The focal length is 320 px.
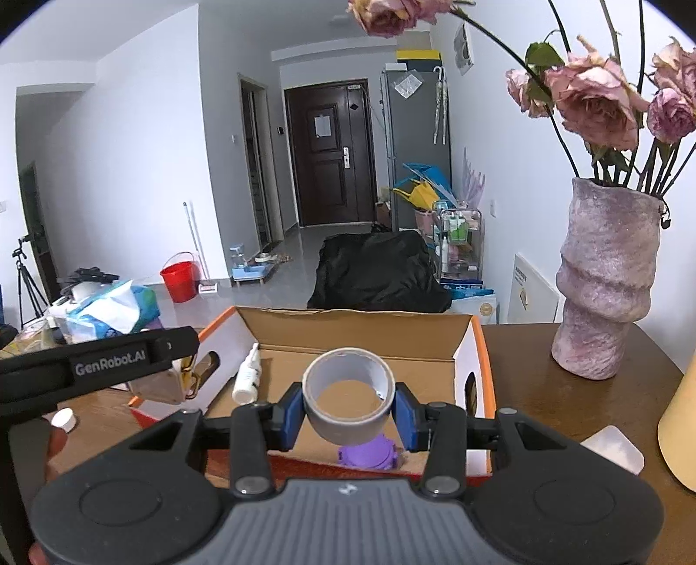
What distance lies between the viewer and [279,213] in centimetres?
393.8

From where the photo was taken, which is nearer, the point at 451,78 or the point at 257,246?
the point at 451,78

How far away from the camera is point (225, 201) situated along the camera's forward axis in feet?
8.816

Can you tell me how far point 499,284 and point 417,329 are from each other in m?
1.354

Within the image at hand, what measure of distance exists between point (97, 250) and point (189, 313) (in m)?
1.690

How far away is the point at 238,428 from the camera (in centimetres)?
8.0

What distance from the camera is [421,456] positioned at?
286mm

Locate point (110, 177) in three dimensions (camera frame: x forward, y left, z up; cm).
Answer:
(236.1, 238.2, 136.1)

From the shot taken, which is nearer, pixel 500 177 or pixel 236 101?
pixel 500 177

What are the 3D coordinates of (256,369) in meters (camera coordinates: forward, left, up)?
(0.396, 0.118, -0.070)

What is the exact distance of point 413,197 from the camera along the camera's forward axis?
2.472 meters

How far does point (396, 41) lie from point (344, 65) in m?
0.824

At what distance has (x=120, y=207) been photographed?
2.510 meters

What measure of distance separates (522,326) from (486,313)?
114.9 centimetres

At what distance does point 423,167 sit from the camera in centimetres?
234.8

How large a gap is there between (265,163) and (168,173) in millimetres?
1555

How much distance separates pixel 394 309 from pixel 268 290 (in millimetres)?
1567

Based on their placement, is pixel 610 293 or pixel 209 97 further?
pixel 209 97

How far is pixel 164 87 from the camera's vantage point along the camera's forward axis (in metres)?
1.959

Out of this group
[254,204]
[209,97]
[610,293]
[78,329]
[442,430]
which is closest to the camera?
[442,430]

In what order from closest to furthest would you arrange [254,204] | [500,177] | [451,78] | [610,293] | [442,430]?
[442,430] → [610,293] → [500,177] → [451,78] → [254,204]

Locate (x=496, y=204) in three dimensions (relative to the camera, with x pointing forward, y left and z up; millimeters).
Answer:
(1489, -762, 567)

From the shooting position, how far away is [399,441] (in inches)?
12.03
